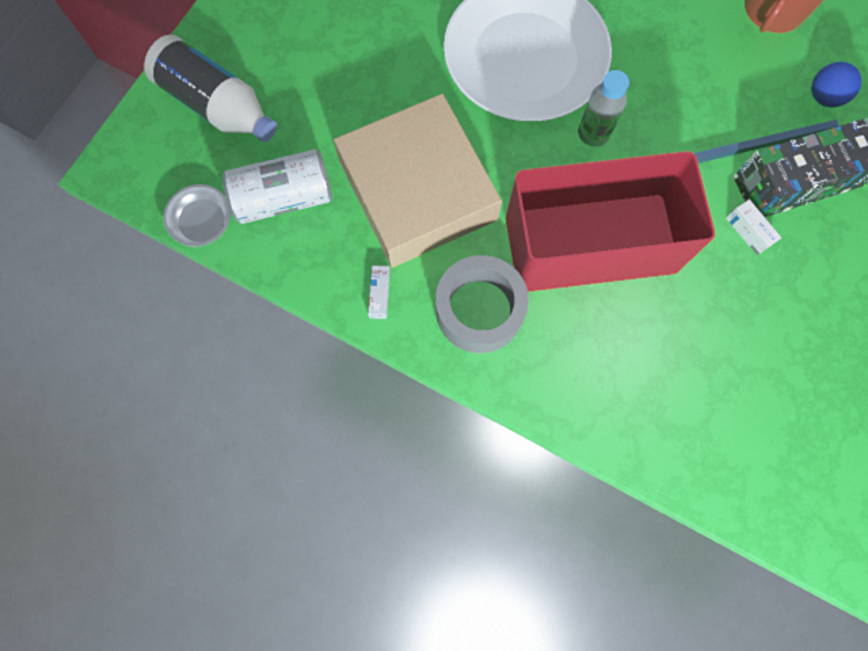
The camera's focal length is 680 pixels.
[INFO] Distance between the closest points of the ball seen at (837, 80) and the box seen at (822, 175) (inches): 1.7
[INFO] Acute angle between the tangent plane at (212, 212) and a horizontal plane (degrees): 0
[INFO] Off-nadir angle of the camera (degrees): 15
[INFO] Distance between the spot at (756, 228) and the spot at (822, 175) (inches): 3.7
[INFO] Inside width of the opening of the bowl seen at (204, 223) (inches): 3.0
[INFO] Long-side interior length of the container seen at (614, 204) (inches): 8.0
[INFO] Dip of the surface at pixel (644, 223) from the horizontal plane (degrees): 0
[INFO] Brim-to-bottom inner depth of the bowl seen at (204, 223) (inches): 0.7
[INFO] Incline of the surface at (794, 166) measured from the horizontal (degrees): 0
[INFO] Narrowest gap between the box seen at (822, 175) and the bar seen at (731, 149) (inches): 0.8
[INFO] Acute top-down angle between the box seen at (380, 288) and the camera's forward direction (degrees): 2
